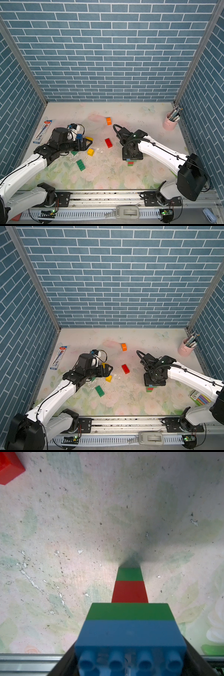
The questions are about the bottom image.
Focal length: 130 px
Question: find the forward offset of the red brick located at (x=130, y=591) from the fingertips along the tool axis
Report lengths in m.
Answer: 0.04 meters.

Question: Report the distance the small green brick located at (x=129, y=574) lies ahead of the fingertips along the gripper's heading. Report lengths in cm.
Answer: 7 centimeters or so.

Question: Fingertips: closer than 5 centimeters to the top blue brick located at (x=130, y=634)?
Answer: Yes.

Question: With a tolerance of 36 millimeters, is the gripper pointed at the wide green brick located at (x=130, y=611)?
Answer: Yes.

